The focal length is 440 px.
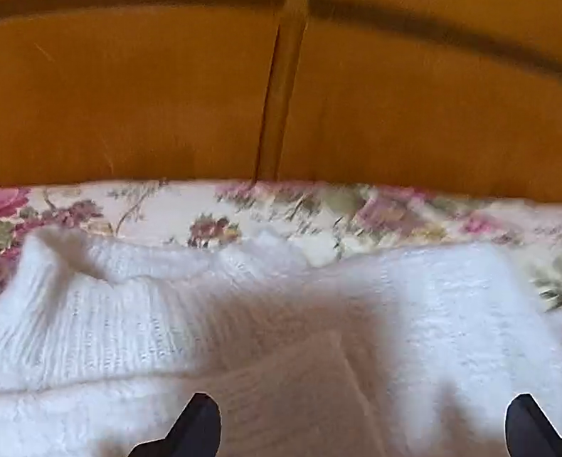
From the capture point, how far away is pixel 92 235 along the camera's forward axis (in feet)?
0.82

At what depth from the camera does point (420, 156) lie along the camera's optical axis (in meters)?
0.41

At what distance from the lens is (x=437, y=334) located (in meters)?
0.17

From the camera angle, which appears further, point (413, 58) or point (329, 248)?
point (413, 58)

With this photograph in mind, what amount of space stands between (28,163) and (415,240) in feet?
1.13

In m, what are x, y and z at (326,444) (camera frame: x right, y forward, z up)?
(0.013, 0.134, -0.072)

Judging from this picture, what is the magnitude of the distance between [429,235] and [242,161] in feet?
0.59

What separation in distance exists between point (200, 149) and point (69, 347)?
24.8 cm

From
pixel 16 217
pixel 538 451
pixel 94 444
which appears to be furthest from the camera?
pixel 16 217

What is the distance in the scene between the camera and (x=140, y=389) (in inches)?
5.71

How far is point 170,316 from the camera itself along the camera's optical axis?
179 millimetres

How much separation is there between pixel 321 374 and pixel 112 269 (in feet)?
0.45

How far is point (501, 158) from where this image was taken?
0.42 meters

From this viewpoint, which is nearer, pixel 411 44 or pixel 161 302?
pixel 161 302

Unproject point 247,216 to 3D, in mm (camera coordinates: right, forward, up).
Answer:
(-23, 293, 9)

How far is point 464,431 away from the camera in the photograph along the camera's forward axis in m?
0.14

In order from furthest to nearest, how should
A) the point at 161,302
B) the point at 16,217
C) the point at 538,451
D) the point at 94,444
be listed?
the point at 16,217 → the point at 161,302 → the point at 94,444 → the point at 538,451

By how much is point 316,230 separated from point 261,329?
4.70 inches

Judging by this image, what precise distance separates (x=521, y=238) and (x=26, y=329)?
33.8 cm

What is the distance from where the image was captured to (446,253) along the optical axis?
0.636 feet

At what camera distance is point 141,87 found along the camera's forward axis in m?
0.34

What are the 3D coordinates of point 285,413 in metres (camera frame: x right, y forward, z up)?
(0.000, 0.142, -0.063)

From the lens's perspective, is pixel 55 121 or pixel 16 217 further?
pixel 55 121
